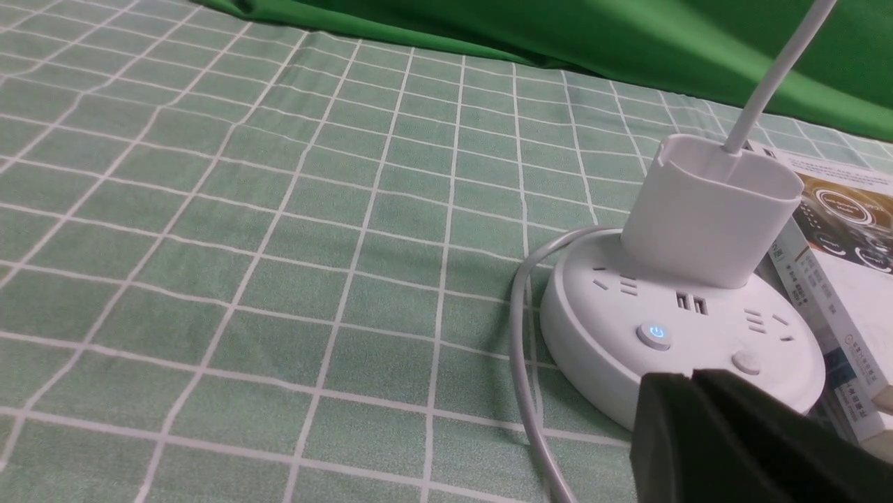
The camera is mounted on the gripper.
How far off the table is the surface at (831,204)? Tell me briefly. Its height is 0.035 m.
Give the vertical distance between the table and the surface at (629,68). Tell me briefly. It's 0.016 m up.
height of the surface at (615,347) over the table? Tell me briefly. It's 0.029 m up.
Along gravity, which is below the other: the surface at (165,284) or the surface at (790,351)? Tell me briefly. The surface at (165,284) is lower.
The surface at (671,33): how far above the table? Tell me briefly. It's 0.054 m up.
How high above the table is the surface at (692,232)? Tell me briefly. It's 0.058 m up.
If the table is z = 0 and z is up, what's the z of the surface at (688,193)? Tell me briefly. Its height is 0.076 m.
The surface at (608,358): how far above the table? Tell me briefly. It's 0.026 m up.
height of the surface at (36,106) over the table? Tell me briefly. Its height is 0.000 m.
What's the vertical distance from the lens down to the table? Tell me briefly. The camera is at 0.216 m.
